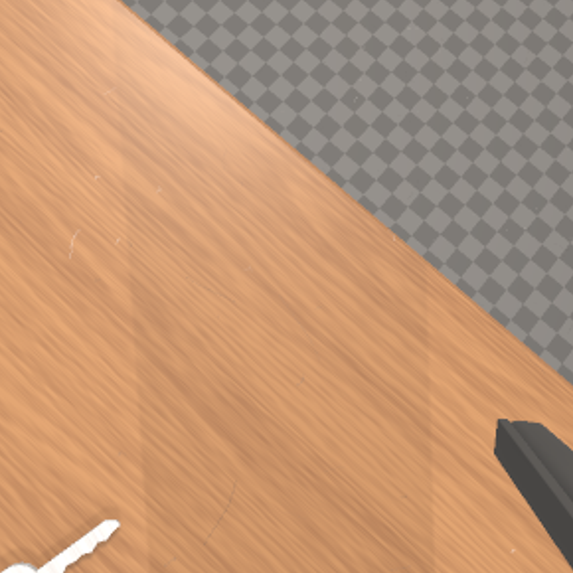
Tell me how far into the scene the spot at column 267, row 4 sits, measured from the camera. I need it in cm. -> about 103.8 cm
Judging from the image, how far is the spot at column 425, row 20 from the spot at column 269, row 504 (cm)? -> about 100.3 cm
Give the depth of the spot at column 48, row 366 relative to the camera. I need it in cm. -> about 23.7 cm
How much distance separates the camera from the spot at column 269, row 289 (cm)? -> about 25.3 cm
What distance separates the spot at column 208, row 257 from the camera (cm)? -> about 25.1 cm
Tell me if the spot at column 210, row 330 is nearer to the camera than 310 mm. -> yes
